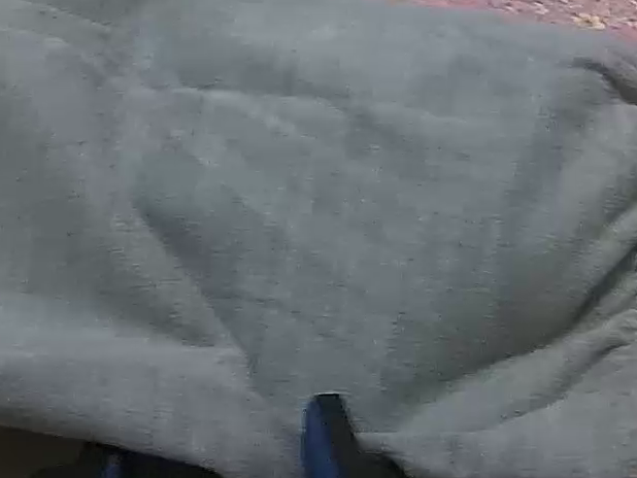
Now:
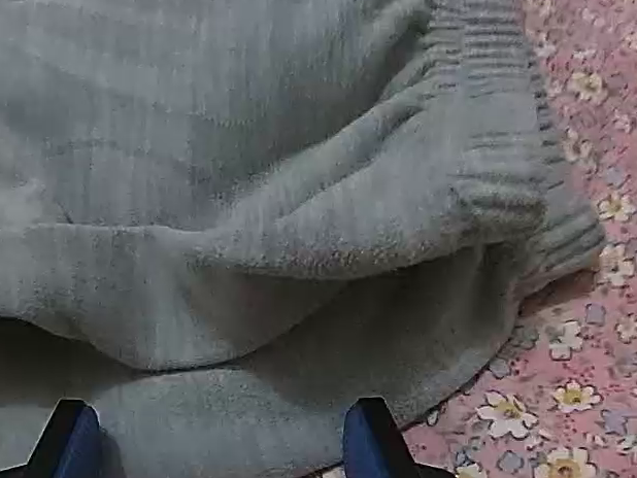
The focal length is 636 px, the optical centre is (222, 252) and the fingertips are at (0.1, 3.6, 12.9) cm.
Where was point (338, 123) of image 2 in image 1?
[540, 338]
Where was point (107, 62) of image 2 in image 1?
[302, 210]
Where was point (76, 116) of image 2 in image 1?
[253, 263]
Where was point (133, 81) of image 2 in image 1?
[331, 246]
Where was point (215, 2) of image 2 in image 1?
[440, 175]
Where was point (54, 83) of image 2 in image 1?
[229, 212]
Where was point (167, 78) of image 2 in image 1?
[373, 255]
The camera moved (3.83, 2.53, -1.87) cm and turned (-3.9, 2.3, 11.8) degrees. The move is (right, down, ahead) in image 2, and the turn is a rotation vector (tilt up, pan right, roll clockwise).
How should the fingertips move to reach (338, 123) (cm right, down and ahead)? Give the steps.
In image 1: (540, 338)
Lens distortion: too large to triangulate
Estimated depth ≈ 12.9 cm
Right of the camera = (x - centre x) * depth / focal length = (338 - 222) * 12.9 / 636 = 2.4 cm
Down from the camera = (y - centre y) * depth / focal length = (123 - 252) * 12.9 / 636 = -2.6 cm
From the fingertips = (right, down, depth) - fingertips = (2.4, -2.6, 12.9) - (0.1, 3.6, 12.9) = (2.3, -6.2, 0.0) cm
If I closed now, would that point be between the fingertips? no
